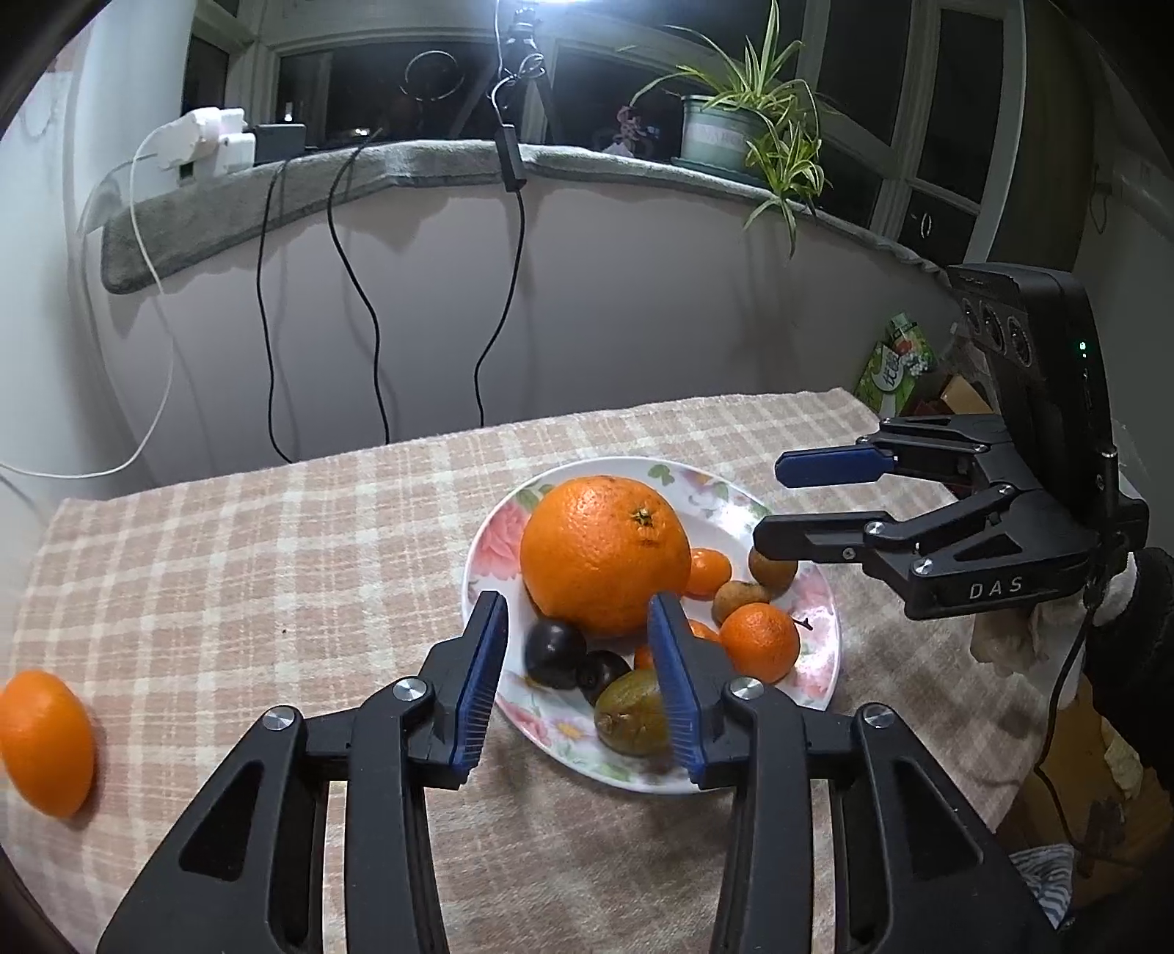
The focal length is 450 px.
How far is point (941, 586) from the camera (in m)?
0.098
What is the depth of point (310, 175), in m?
0.261
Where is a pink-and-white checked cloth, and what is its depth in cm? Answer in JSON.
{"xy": [360, 574], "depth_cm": 21.1}
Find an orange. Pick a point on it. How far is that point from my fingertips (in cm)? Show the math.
Where the fingertips would meet: pixel (576, 605), depth ≈ 13.1 cm
Orange: pixel (605, 544), depth ≈ 16.8 cm
Forward = object depth - fingertip depth = 16.8 - 13.1 = 3.7 cm
Right of the fingertips ≈ 1.1 cm
Down from the fingertips ≈ -1.4 cm
Total distance = √(forward² + right² + down²) = √(3.7² + 1.1² + (-1.4)²) = 4.1 cm
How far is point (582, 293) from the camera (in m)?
0.458
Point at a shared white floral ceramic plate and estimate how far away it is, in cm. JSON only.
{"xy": [719, 514], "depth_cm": 24.4}
